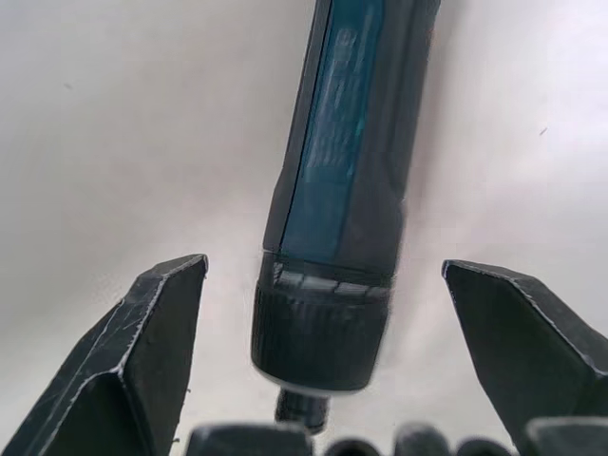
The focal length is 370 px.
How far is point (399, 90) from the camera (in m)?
0.09
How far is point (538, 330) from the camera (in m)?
0.07
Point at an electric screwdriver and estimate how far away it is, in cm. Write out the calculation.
Location: (332, 237)
Endpoints: (273, 199), (403, 221)
Size in pixels = √((403 - 273)² + (221 - 199)²) = 132 px
True size ≈ 3.3 cm
Depth = focal length × true size / size in pixels = 370 × 3.3 / 132 = 9.2 cm
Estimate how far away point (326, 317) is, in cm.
8.9
